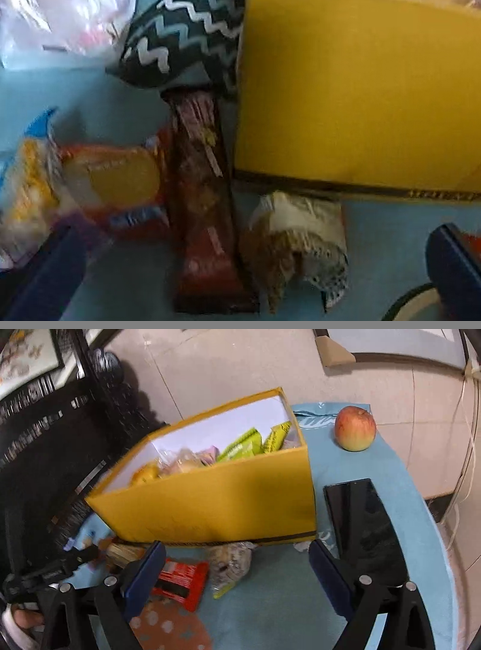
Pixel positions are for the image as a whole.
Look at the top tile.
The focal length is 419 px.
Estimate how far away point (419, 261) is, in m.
0.188
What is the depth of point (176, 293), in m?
0.165
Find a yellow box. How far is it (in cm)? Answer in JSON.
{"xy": [446, 110], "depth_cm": 15.5}
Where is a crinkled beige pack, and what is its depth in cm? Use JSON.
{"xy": [296, 245], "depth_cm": 14.5}
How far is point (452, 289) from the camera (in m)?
0.090
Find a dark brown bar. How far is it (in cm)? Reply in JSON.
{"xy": [205, 205], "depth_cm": 18.5}
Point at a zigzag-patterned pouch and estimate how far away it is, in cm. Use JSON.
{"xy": [187, 36], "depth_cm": 27.8}
